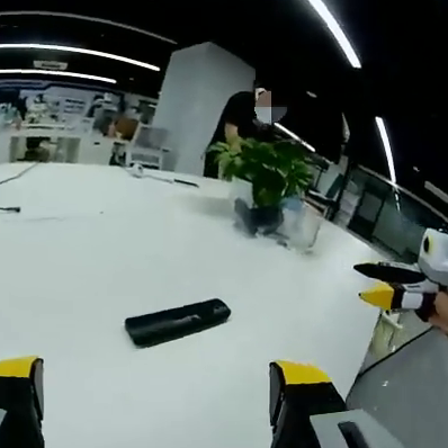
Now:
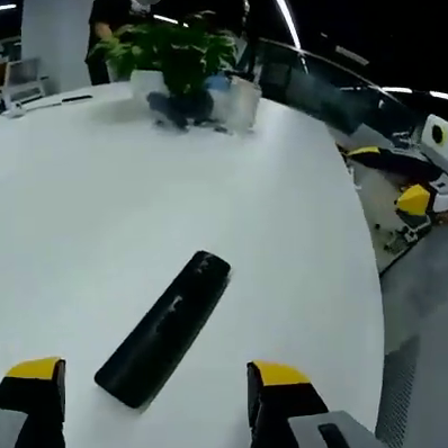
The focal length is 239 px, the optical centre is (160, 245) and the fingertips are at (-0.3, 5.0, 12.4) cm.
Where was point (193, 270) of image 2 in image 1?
[210, 306]
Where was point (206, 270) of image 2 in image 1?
[218, 311]
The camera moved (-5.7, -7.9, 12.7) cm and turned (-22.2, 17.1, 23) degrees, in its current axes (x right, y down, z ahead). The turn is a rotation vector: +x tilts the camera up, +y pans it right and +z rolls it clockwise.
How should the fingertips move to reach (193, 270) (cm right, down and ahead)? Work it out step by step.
In image 1: (210, 306)
Lens distortion: small
Corrected for the turn = (210, 306) rotated by (22.2, -17.1, -23) degrees = (139, 204)
Shift in y = 204 − 270 = -66 px
Pixels from centre = 204 − 245 = -41 px
Depth = (focal length × move down − pixels from centre × move ahead) ÷ shift = (239 × (-7.9) − (-41) × 12.7) ÷ (-66) = (-1888.1 − (-520.7)) ÷ (-66) = -1367.4 ÷ (-66) = 20.7 cm
Right of the camera = (x − centre x) × depth ÷ focal length = (193 − 160) × 20.7 ÷ 239 = 2.9 cm
Down from the camera = (y − centre y) × depth ÷ focal length = (270 − 245) × 20.7 ÷ 239 = 2.2 cm
From the fingertips = (right, down, depth) − fingertips = (2.9, 2.2, 20.7) − (-0.3, 5.0, 12.4) = (3.2, -2.8, 8.3) cm
Would closing now pinch that exact spot? no
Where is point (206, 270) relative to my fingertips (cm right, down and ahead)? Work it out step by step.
In image 1: (218, 311)
Lens distortion: small
Corrected for the turn = (218, 311) rotated by (22.2, -17.1, -23) degrees = (148, 205)
Shift in y = 205 − 270 = -65 px
Pixels from centre = 205 − 245 = -40 px
Depth = (focal length × move down − pixels from centre × move ahead) ÷ shift = (239 × (-7.9) − (-40) × 12.7) ÷ (-65) = (-1888.1 − (-508)) ÷ (-65) = -1380.1 ÷ (-65) = 21.2 cm
Right of the camera = (x − centre x) × depth ÷ focal length = (206 − 160) × 21.2 ÷ 239 = 4.1 cm
Down from the camera = (y − centre y) × depth ÷ focal length = (270 − 245) × 21.2 ÷ 239 = 2.2 cm
From the fingertips = (right, down, depth) − fingertips = (4.1, 2.2, 21.2) − (-0.3, 5.0, 12.4) = (4.4, -2.8, 8.8) cm
Would closing now pinch that exact spot? no
